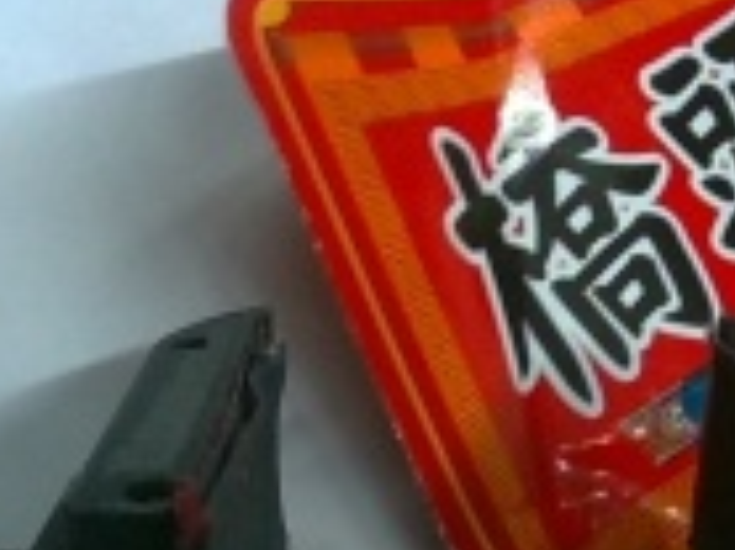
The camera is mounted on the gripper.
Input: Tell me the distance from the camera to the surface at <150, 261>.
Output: Estimated at 0.116 m.
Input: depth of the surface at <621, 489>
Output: Maybe 0.112 m.
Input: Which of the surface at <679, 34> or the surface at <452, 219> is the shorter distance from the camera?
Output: The surface at <452, 219> sits closer.
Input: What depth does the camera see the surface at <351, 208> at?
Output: About 0.105 m from the camera.
